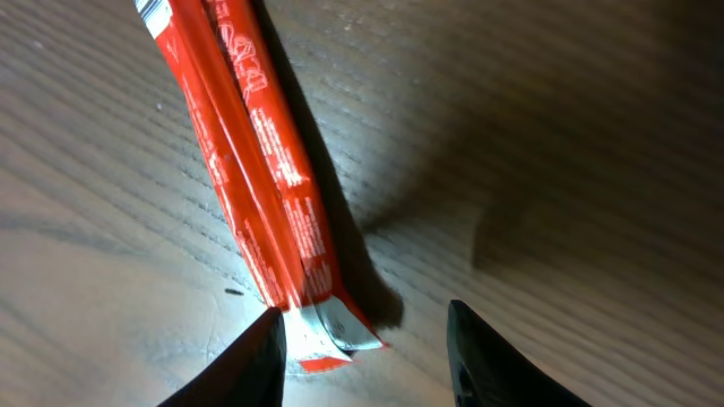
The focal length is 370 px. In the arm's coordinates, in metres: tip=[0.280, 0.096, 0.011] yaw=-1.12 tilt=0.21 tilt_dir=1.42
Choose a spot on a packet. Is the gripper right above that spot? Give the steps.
Packet: at (247, 135)
Where the gripper would land: (372, 285)
Offset right in the picture ≈ -0.035 m
Offset up in the picture ≈ 0.049 m
Picture right, in the arm's axes = (cos(yaw), sin(yaw)) = (cos(-1.12), sin(-1.12)) = (0.436, -0.900)
Picture up, in the arm's axes = (-sin(yaw), cos(yaw)) = (0.900, 0.436)
Move = offset right × picture right + offset up × picture up = -0.035 × (0.436, -0.900) + 0.049 × (0.900, 0.436) = (0.029, 0.053) m
Goal = tip + move = (0.280, 0.096) + (0.029, 0.053) = (0.309, 0.149) m
Distance to move = √(0.029² + 0.053²) = 0.060 m
Lined up (within 0.02 m)? 0.060 ≥ 0.02, so no
